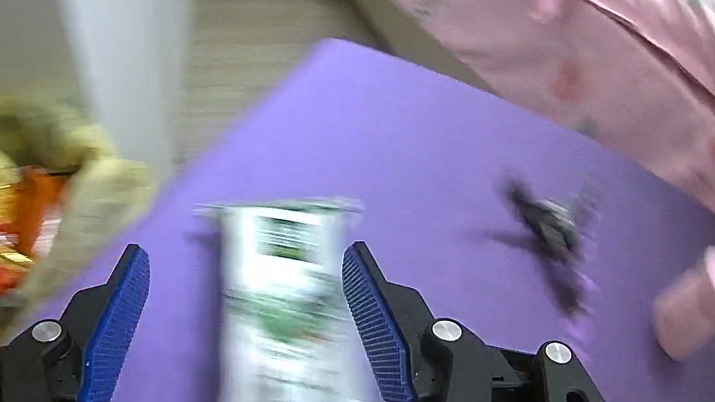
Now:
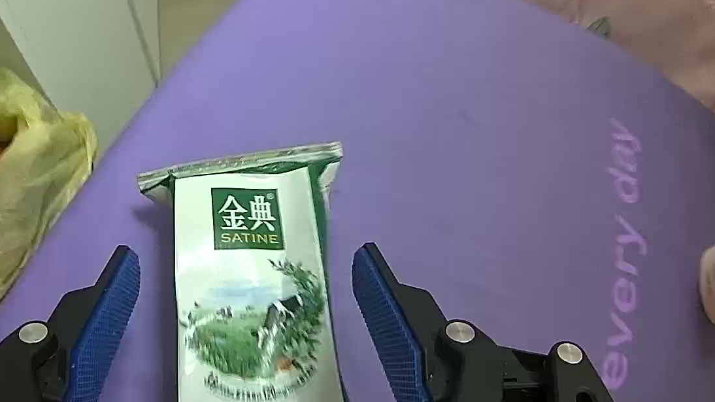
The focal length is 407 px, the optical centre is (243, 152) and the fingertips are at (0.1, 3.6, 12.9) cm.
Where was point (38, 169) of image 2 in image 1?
[108, 192]
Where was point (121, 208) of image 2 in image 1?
[173, 229]
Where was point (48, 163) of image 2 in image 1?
[115, 190]
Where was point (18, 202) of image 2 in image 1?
[91, 212]
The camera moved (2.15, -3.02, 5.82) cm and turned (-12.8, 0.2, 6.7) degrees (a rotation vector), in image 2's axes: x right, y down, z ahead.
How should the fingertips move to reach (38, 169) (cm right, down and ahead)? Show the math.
In image 1: (108, 192)
Lens distortion: too large to triangulate
Estimated depth ≈ 19.3 cm
Right of the camera ≈ -10.7 cm
Down from the camera ≈ 0.9 cm
Offset = (right, down, depth) − fingertips = (-10.7, 0.9, 19.3) − (0.1, 3.6, 12.9) = (-10.8, -2.7, 6.4) cm
Between the fingers? no
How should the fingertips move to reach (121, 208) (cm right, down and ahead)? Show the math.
In image 1: (173, 229)
Lens distortion: small
Without the rotation = (173, 229) rotated by (12.8, -0.2, -6.7) degrees = (177, 145)
Shift in y = 145 − 208 = -63 px
Pixels from centre = 145 − 152 = -7 px
Depth = (focal length × move down − pixels from centre × move ahead) / shift = (407 × (-3.02) − (-7) × 5.82) / (-63) = (-1229.14 − (-40.74)) / (-63) = -1188.4 / (-63) = 18.9 cm
Right of the camera ≈ -5.9 cm
Down from the camera ≈ 2.7 cm
Offset = (right, down, depth) − fingertips = (-5.9, 2.7, 18.9) − (0.1, 3.6, 12.9) = (-6.0, -0.9, 6.0) cm
Between the fingers? no
